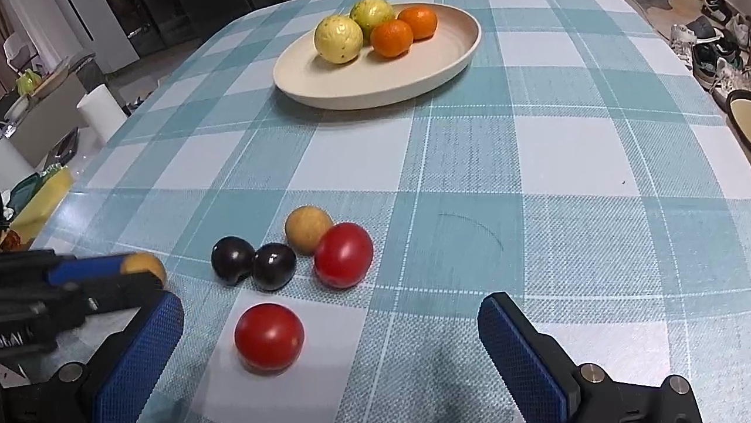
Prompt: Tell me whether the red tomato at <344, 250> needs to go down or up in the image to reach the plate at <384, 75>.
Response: up

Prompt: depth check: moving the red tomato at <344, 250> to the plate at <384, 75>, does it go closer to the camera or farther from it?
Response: farther

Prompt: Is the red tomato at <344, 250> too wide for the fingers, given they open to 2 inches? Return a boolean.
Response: false

